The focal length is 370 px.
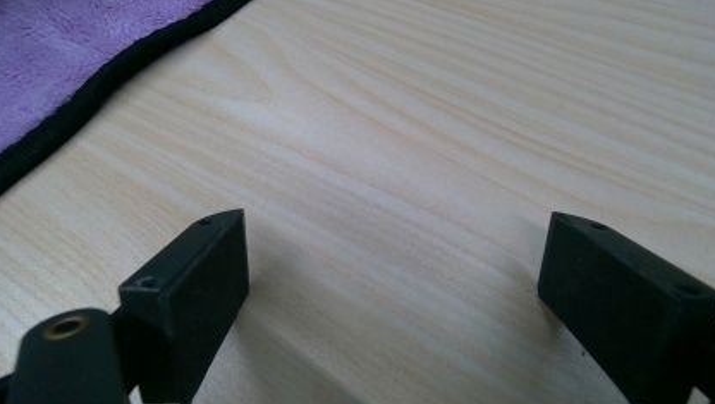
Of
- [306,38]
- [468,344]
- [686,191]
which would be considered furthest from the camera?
[306,38]

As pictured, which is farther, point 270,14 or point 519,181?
point 270,14

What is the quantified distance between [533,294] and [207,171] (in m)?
0.105

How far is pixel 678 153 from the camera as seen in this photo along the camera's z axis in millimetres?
124

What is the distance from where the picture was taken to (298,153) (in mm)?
125

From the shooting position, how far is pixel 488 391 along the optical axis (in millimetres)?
91

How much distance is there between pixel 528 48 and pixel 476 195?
2.95 inches

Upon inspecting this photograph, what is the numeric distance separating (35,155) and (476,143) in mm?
146

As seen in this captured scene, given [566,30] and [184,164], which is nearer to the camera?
[184,164]

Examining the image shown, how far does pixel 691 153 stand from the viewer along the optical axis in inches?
4.89

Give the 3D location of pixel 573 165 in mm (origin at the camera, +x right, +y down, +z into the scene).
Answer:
(71, -12, 122)

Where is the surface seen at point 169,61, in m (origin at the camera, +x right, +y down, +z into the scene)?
(-0.074, -0.055, 0.146)

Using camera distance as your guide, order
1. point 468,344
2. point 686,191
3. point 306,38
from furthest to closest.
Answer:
1. point 306,38
2. point 686,191
3. point 468,344

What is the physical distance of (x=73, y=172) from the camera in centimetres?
12.1

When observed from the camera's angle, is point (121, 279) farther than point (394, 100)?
No

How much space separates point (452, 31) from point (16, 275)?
171mm

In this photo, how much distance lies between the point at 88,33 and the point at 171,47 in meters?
0.034

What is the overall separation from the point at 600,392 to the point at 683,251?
1.97 inches

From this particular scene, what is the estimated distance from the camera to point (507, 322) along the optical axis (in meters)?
0.099

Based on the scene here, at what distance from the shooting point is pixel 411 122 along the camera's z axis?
13.1 cm

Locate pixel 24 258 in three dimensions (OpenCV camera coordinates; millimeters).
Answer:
(-96, 16, 106)

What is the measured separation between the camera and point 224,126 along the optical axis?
0.427 ft

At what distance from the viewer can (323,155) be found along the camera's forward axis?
0.407 ft
